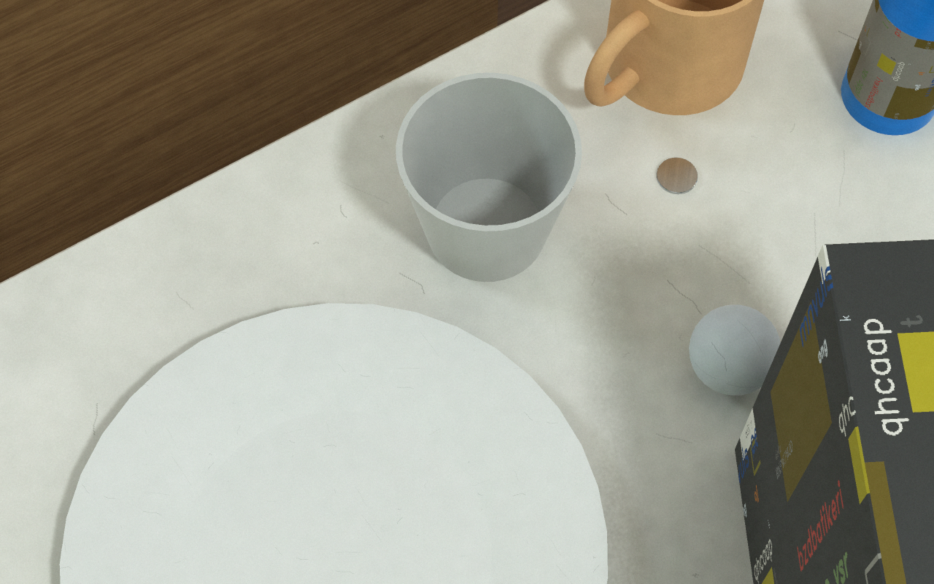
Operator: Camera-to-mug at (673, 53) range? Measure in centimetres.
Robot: 77.8
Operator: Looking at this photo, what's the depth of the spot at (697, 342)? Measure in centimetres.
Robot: 73.2
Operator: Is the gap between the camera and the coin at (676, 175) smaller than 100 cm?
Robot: yes
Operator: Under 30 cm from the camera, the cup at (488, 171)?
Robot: no
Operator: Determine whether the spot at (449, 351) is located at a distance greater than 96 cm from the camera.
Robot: no
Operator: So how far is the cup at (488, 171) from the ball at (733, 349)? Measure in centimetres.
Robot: 16.2
